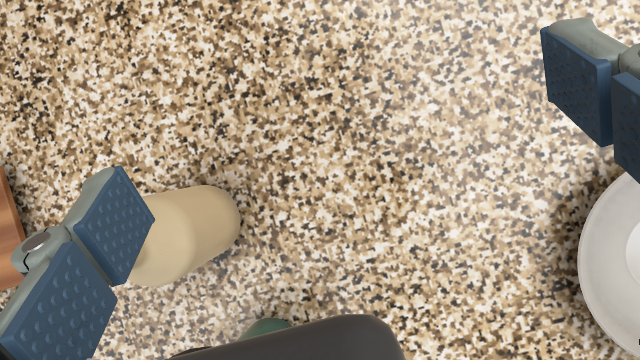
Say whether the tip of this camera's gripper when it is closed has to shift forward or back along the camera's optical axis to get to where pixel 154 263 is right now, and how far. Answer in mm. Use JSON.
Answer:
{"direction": "forward", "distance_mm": 198}

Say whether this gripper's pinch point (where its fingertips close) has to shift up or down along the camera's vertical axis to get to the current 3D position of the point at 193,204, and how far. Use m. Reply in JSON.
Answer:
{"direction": "down", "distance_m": 0.035}

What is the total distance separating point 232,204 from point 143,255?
146 mm

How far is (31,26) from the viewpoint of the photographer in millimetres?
529

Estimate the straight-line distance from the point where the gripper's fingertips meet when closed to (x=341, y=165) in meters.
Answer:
0.322

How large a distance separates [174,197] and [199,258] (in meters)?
0.051

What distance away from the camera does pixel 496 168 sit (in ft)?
1.554

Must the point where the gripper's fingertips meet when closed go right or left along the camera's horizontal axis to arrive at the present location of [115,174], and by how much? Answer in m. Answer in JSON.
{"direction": "left", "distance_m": 0.070}

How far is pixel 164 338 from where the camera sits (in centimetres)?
52.9

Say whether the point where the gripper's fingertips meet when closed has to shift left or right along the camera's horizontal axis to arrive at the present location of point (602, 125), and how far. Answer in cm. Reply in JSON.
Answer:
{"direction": "right", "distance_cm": 7.0}

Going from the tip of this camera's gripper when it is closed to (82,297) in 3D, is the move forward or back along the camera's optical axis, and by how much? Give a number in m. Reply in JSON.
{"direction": "back", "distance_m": 0.032}

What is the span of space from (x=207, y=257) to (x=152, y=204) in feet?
0.244

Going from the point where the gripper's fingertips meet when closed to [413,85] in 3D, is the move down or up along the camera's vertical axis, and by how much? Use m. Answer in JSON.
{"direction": "up", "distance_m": 0.071}

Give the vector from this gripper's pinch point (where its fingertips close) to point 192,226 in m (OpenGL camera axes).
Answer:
(-0.098, -0.050, -0.220)

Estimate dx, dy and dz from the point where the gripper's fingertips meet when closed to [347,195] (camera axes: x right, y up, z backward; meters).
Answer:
(0.023, -0.030, -0.322)

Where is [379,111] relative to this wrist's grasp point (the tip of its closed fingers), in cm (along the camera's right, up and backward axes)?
(5.2, 4.8, -31.4)

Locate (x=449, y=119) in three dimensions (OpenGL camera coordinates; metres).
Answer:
(0.118, 0.055, -0.477)

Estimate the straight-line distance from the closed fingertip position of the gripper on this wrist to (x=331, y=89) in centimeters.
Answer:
32.6

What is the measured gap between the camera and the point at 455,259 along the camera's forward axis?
48.4 cm

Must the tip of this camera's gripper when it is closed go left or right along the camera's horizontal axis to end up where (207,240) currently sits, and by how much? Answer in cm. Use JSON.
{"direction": "left", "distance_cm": 9.2}
